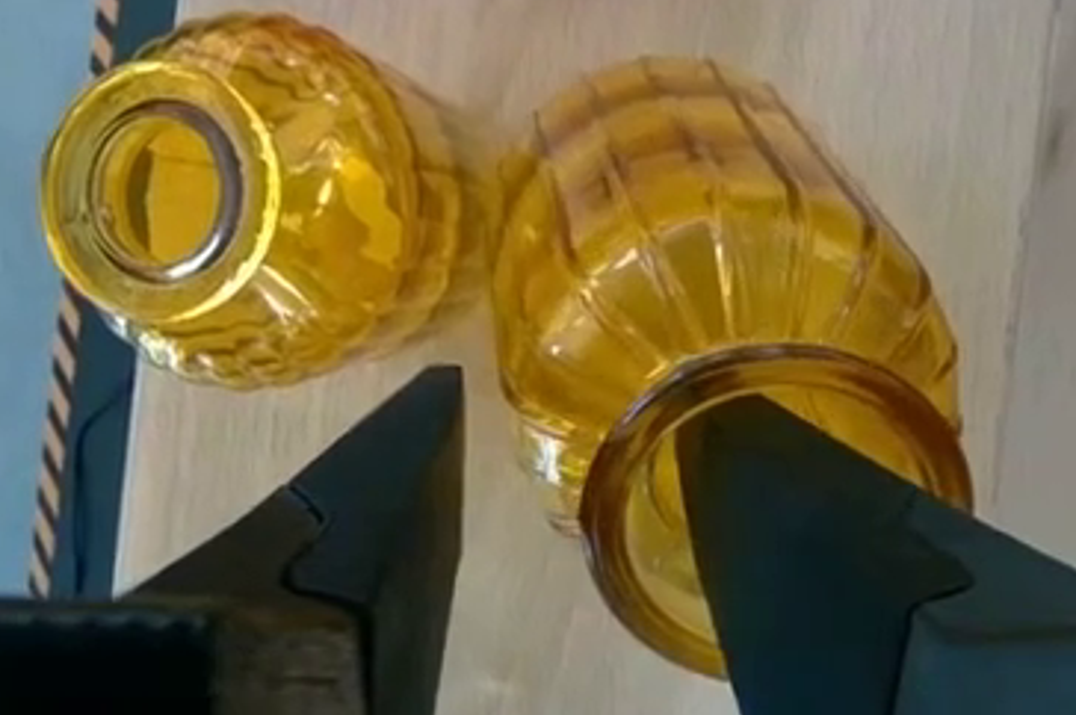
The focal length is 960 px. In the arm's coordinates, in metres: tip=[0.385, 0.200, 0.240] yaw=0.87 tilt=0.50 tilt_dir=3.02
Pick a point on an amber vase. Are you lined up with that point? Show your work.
Amber vase: pixel (722, 382)
Going straight down, the gripper lands at: (585, 411)
Error right in the image ≈ 0.016 m
Error up in the image ≈ 0.004 m
Image right, in the arm's axes = (cos(yaw), sin(yaw)) = (cos(0.87), sin(0.87)) = (0.645, 0.764)
Image up, in the arm's axes = (-sin(yaw), cos(yaw)) = (-0.764, 0.645)
Move = error right * image right + error up * image up = 0.016 * (0.645, 0.764) + 0.004 * (-0.764, 0.645) = (0.007, 0.015) m
Target = tip + move = (0.385, 0.200) + (0.007, 0.015) = (0.392, 0.215) m
Length of the move = sqrt(0.007^2 + 0.015^2) = 0.017 m
Lined up (within 0.02 m)? 0.017 < 0.02, so yes
